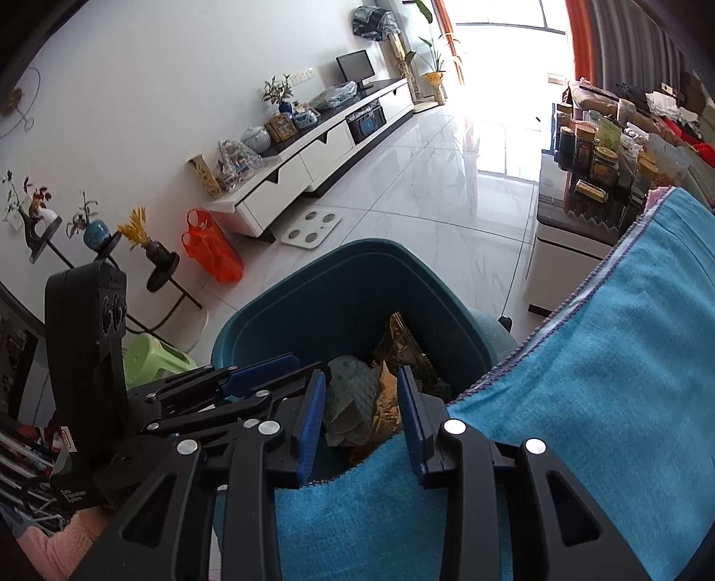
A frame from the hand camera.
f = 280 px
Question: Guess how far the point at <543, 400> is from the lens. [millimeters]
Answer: 80 millimeters

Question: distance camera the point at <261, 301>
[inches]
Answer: 9.2 inches

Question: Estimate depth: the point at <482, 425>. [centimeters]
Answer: 8.6 centimeters

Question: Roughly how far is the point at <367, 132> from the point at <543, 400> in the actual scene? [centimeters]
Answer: 207.1 centimeters

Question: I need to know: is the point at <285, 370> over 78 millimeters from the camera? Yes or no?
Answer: Yes

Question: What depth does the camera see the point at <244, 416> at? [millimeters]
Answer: 113 millimeters

